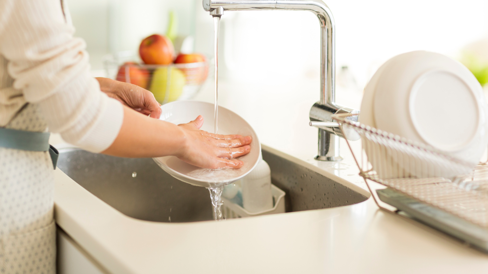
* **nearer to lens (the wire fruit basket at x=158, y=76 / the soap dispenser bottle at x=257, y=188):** The soap dispenser bottle.
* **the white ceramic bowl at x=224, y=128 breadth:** 0.19 m.
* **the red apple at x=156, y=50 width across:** 0.07 m.
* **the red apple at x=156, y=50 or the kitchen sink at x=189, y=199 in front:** The kitchen sink.
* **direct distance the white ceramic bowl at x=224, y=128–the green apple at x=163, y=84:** 0.39 m.
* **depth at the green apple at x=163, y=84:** 1.37 m.
